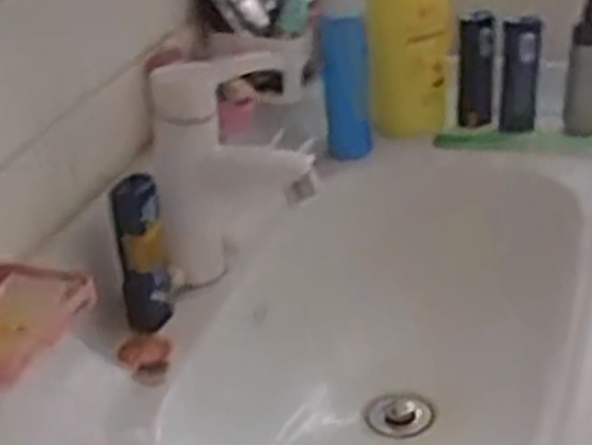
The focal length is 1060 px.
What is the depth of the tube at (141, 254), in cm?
82.8
